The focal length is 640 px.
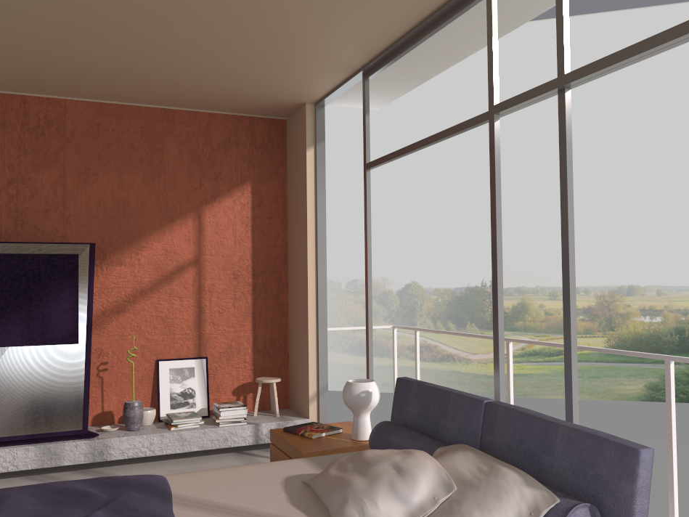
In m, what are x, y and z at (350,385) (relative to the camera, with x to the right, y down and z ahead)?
(0.03, 0.74, 3.74)

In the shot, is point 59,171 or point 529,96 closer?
point 529,96

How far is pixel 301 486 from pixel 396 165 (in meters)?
20.7

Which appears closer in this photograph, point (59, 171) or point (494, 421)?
point (494, 421)

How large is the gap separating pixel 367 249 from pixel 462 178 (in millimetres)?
17983

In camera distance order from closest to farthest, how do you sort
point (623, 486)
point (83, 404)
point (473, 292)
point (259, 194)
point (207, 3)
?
point (623, 486) → point (207, 3) → point (83, 404) → point (259, 194) → point (473, 292)

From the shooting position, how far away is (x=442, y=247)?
2246cm

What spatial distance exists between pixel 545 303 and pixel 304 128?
17.2 metres

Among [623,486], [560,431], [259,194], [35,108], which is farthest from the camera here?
[259,194]

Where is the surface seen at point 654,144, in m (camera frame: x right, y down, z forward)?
(9.94, -3.67, 20.63)

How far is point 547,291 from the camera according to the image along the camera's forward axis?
21.4 m

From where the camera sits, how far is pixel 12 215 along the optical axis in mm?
5477

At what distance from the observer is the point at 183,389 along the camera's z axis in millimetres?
5895

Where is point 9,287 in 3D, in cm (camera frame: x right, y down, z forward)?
(-264, 23, 507)

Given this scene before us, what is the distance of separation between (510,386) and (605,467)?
242cm

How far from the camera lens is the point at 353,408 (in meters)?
3.73

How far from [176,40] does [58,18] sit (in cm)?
74

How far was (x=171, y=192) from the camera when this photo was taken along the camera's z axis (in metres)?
6.00

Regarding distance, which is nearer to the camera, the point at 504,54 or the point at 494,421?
the point at 494,421

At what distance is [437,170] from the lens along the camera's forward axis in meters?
22.6

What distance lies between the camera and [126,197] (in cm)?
584

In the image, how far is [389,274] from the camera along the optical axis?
75.4 feet

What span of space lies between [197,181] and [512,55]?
18508 millimetres
